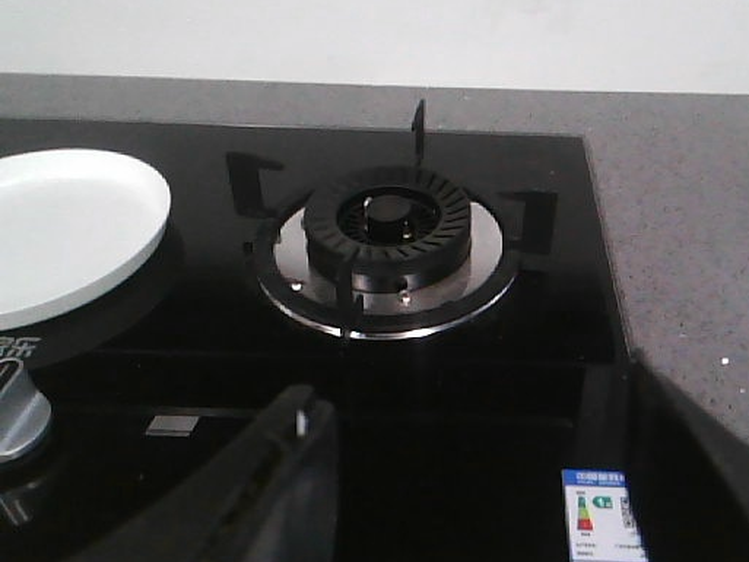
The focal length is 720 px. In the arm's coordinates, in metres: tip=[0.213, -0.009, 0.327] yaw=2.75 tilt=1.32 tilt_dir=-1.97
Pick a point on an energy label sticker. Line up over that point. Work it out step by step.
Energy label sticker: pixel (606, 532)
Going straight down, the gripper lands: below the picture
Offset right in the picture ≈ 0.057 m
Offset up in the picture ≈ 0.112 m
Picture right, in the arm's axes = (cos(yaw), sin(yaw)) = (cos(2.75), sin(2.75)) = (-0.924, 0.382)
Picture up, in the arm's axes = (-sin(yaw), cos(yaw)) = (-0.382, -0.924)
Move = offset right * picture right + offset up * picture up = 0.057 * (-0.924, 0.382) + 0.112 * (-0.382, -0.924) = (-0.095, -0.082) m
Target = tip + move = (0.213, -0.009) + (-0.095, -0.082) = (0.118, -0.091) m
Distance to move = sqrt((-0.095)^2 + (-0.082)^2) = 0.125 m
Lined up to begin with (within 0.02 m)? 0.125 >= 0.02, so no
